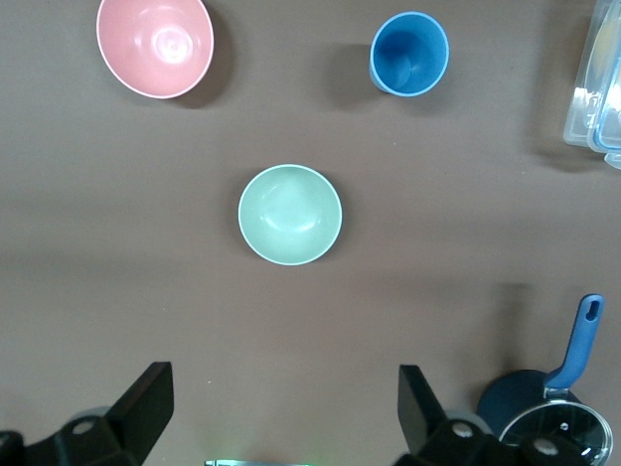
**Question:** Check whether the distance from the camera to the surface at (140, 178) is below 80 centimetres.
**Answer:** yes

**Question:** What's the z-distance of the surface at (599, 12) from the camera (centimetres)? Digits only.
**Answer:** 47.9

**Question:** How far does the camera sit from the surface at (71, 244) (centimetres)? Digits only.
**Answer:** 57.1

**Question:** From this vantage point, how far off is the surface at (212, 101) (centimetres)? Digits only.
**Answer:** 51.8

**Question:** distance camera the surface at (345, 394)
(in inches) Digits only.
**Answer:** 25.0

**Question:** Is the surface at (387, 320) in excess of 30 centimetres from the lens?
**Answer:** yes

